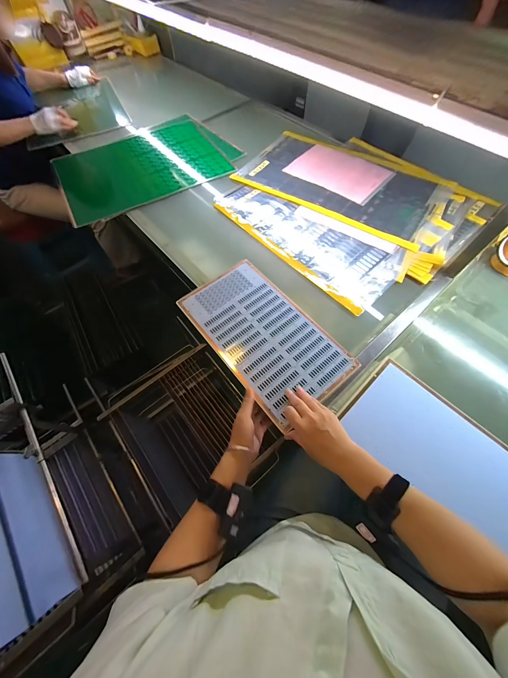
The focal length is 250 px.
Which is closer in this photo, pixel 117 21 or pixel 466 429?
pixel 466 429

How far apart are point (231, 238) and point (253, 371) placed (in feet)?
1.338

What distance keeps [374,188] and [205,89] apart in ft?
4.455

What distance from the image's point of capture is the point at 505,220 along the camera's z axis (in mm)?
473

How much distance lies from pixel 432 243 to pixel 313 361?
18.83 inches

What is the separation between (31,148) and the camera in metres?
0.969

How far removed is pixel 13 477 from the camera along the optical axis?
59.6 cm

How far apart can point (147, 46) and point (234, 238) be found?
1.512 meters

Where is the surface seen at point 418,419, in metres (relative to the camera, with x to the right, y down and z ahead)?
(0.359, 0.175, 0.538)

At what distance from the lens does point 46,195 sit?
1106 millimetres

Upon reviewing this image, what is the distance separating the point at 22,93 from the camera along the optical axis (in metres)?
0.974

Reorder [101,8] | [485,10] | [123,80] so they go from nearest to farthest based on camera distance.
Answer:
[485,10]
[101,8]
[123,80]

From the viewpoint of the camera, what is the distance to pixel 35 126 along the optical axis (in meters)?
0.921

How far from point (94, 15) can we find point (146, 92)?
1.074 feet

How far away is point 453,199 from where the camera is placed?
0.724 meters

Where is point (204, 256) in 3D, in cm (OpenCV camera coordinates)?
(-13.8, -23.1, 68.6)

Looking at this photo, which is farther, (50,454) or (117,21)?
(117,21)

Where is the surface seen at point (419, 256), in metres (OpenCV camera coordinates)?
(0.426, -0.211, 0.633)

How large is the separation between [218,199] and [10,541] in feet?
3.182

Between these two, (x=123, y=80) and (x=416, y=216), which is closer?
(x=416, y=216)

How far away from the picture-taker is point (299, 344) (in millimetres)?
552

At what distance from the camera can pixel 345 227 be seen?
2.301ft

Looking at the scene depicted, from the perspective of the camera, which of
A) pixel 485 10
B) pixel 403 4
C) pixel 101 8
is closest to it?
pixel 485 10
